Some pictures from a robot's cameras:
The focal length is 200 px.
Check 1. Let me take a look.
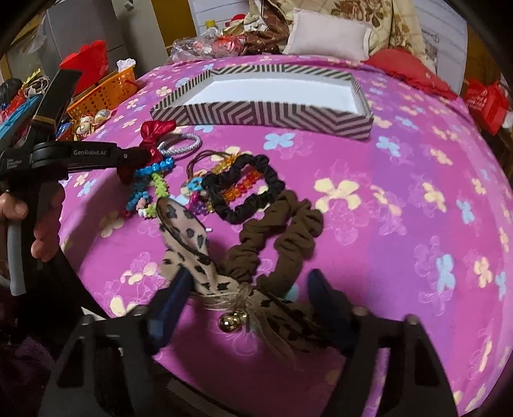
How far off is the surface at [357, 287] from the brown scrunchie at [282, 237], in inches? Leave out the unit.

2.6

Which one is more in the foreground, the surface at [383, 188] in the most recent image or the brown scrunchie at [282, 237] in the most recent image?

brown scrunchie at [282, 237] in the most recent image

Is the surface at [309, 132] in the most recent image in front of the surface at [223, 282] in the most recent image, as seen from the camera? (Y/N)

N.

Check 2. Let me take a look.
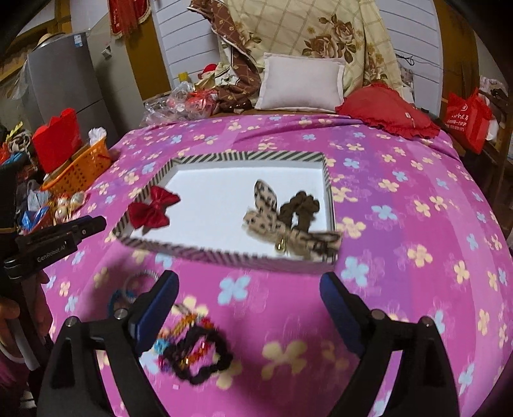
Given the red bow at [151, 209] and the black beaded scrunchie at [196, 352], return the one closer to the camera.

black beaded scrunchie

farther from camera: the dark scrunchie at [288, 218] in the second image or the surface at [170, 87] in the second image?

surface at [170, 87] in the second image

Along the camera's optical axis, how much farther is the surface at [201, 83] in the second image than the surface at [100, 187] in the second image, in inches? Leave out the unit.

17.4

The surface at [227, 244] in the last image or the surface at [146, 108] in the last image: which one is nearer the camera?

surface at [227, 244] in the last image

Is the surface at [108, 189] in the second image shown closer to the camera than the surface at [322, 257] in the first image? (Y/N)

N.

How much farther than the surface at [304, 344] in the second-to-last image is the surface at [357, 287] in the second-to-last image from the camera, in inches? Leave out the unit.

1.0

